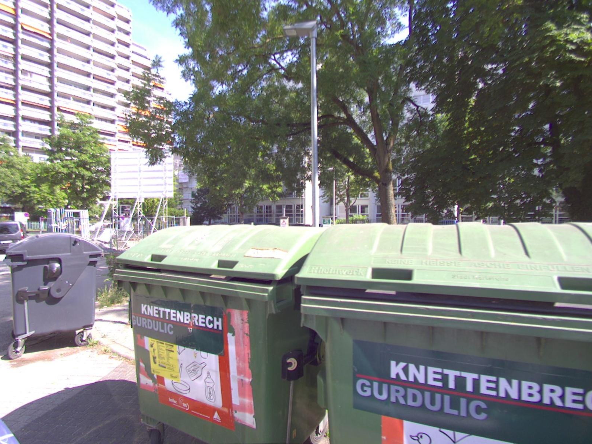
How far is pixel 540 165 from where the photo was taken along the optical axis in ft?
45.6

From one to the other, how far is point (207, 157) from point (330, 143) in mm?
6192

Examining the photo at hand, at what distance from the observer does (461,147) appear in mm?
15437

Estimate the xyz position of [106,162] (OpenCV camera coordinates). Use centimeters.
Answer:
(-1659, -505, 3110)

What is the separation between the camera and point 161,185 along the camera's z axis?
26660mm

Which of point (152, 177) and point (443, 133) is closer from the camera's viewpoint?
point (443, 133)

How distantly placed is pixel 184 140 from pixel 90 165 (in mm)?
25767

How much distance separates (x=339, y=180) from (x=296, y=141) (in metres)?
7.40

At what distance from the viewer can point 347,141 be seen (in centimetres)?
1460

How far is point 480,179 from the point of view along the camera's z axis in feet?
56.1

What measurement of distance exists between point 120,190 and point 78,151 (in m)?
8.17

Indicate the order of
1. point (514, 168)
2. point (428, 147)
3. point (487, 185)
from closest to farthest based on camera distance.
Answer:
1. point (514, 168)
2. point (487, 185)
3. point (428, 147)

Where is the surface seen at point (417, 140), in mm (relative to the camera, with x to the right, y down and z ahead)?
(6404, -4229, 20104)

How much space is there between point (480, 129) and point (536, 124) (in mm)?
3424

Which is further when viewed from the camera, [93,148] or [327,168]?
[93,148]

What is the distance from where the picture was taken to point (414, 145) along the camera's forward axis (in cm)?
1991

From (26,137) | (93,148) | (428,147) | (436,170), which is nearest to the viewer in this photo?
(436,170)

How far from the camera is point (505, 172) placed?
13347mm

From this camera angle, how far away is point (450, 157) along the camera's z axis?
15993 mm

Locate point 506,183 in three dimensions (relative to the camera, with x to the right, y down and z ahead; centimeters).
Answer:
(750, -134, 1383)

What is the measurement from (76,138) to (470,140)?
30.0 metres

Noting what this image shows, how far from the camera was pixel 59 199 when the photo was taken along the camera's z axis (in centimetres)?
5200

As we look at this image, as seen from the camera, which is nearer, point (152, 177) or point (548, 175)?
point (548, 175)
